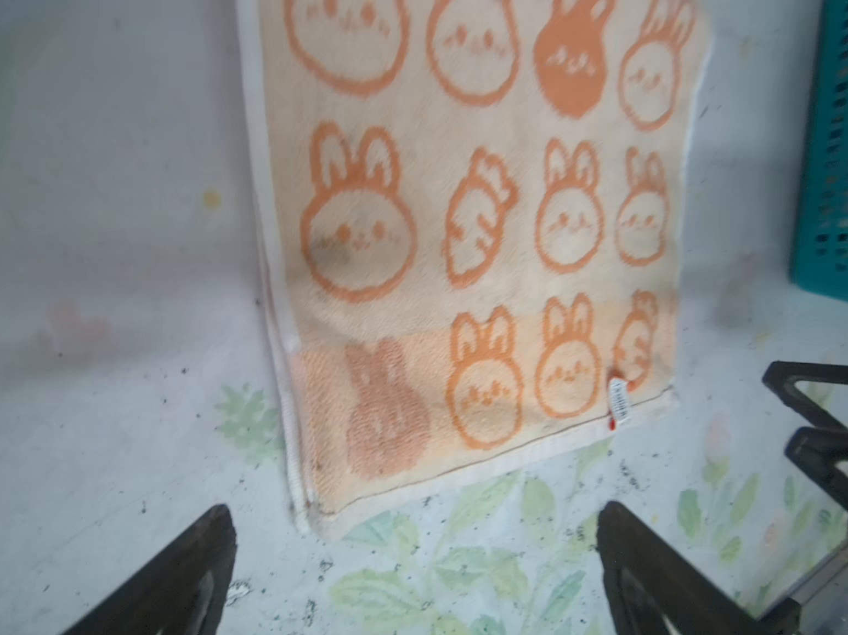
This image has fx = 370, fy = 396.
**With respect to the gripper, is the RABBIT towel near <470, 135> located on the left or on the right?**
Right.

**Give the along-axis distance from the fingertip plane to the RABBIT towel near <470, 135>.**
129 millimeters.

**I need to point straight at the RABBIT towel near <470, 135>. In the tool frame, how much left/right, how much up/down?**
Right by 27 millimeters and up by 81 millimeters.

